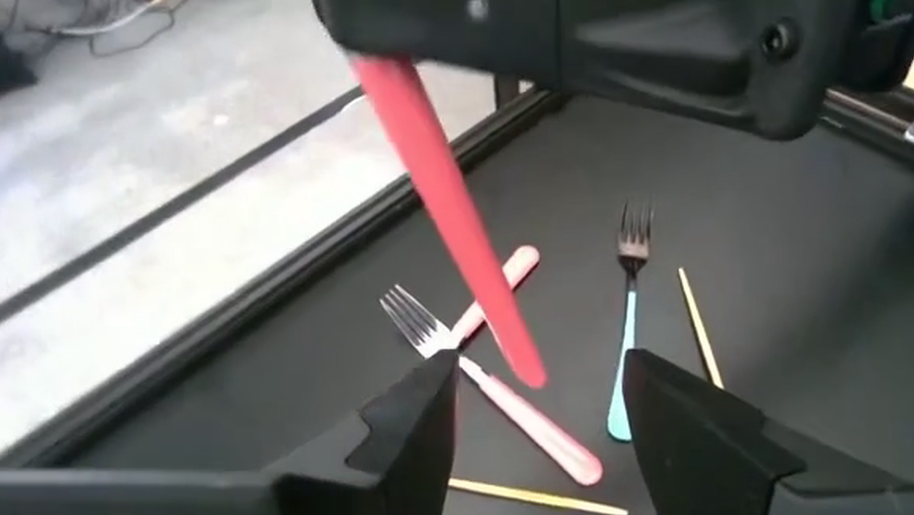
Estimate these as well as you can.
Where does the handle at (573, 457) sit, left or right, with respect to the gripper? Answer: right
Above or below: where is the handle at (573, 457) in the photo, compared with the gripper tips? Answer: below
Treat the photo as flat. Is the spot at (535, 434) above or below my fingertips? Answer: below
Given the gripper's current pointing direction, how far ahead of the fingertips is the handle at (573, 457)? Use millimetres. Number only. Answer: 170
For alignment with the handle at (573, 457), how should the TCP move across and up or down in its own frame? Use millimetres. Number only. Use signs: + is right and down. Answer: 41, 161
